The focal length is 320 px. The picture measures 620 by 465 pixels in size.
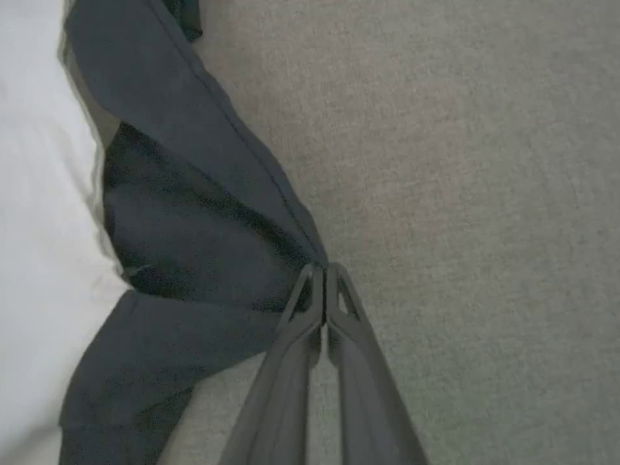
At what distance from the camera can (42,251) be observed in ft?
0.52

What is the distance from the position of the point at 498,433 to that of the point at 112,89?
228 mm

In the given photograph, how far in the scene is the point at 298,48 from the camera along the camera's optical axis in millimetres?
179

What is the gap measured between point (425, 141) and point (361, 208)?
0.05 metres

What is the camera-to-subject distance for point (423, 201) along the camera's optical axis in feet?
0.48

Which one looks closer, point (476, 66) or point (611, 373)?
point (611, 373)

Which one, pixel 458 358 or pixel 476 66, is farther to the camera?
pixel 476 66

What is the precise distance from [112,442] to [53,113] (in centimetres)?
16.5

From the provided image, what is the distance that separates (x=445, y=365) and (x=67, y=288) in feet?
0.58

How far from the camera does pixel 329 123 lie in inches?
6.41

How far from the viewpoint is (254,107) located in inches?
6.76

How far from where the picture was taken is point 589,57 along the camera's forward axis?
0.15 m

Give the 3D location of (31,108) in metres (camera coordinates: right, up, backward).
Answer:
(-0.149, 0.066, -0.171)

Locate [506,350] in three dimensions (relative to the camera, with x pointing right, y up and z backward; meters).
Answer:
(0.083, -0.050, -0.129)

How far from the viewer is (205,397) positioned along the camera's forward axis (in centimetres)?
14.4

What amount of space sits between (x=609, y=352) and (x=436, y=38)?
0.17 m

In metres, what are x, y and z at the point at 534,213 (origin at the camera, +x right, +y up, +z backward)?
(0.102, 0.009, -0.138)

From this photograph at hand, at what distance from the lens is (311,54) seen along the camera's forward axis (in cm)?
17.6

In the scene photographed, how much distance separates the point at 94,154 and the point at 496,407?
0.722 feet

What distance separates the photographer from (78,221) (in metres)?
0.16
